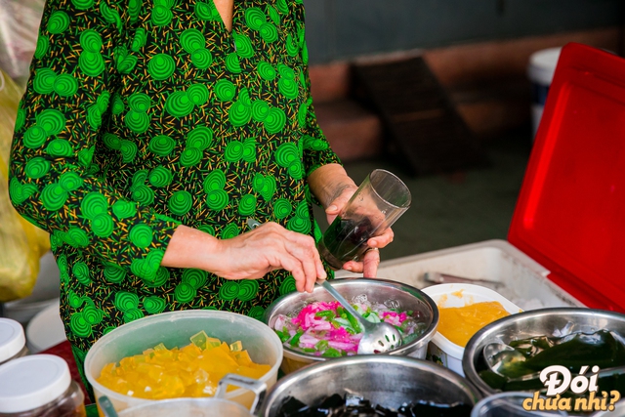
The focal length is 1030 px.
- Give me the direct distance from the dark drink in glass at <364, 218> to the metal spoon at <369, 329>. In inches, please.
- 6.3 inches.
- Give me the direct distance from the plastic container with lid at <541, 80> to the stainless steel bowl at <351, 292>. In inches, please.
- 89.3 inches.
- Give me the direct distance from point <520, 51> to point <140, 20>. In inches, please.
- 118.2 inches.
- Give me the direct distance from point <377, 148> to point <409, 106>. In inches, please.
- 7.4 inches.
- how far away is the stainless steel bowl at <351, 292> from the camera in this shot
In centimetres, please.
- 132.6 centimetres.
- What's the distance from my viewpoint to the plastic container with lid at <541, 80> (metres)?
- 3.413 metres.
